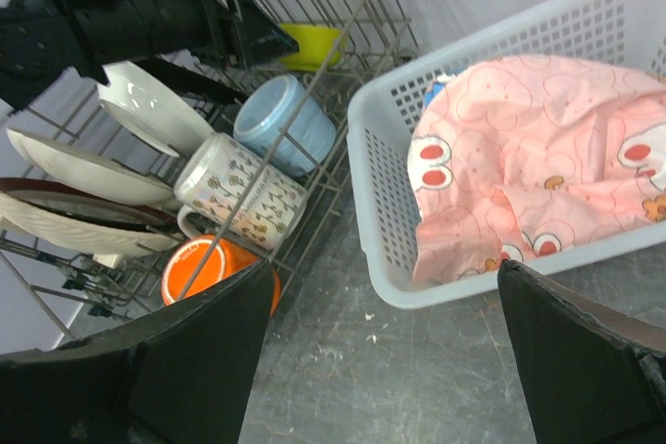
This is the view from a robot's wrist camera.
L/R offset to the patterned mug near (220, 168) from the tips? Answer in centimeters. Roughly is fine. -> 17 centimeters left.
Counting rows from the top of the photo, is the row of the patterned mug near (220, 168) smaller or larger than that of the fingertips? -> Smaller.
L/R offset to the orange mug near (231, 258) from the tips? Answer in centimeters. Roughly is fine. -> 15 centimeters left.
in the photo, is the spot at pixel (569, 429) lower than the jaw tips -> Yes.
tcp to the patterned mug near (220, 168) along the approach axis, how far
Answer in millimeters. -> 213 millimeters.
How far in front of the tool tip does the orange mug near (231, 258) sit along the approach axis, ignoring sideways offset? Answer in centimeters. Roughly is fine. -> 14 centimeters.
